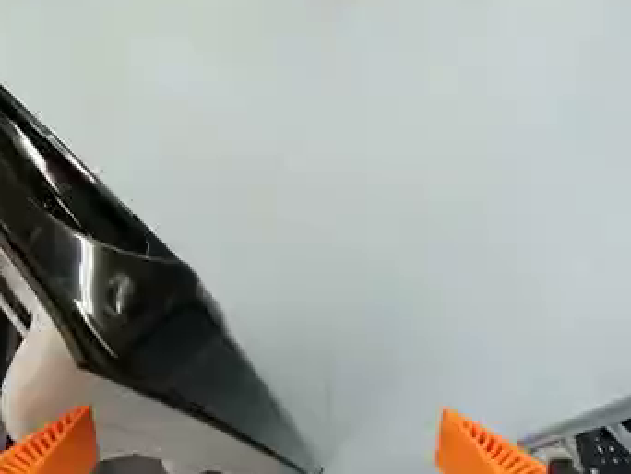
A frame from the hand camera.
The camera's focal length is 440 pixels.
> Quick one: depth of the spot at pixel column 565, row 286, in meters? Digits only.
0.946
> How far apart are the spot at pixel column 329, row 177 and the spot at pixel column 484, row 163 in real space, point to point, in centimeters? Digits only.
36.2
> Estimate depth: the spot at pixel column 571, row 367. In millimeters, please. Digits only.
855
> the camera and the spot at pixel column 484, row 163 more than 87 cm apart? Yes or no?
yes
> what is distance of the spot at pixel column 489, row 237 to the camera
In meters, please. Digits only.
1.022
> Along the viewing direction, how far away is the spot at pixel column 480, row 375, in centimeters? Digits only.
85.3
